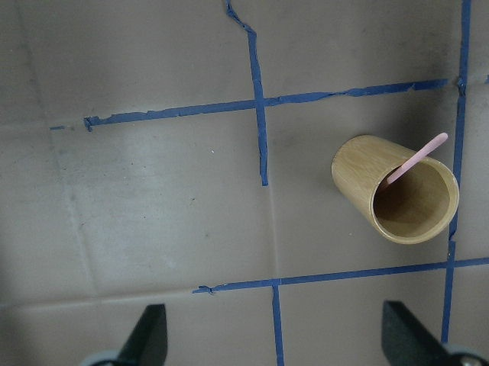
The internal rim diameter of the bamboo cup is 7.6 centimetres.
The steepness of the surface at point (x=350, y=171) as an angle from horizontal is 89°.
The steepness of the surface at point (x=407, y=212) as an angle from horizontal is 89°.
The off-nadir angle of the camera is 17°.
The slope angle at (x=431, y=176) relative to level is 88°.
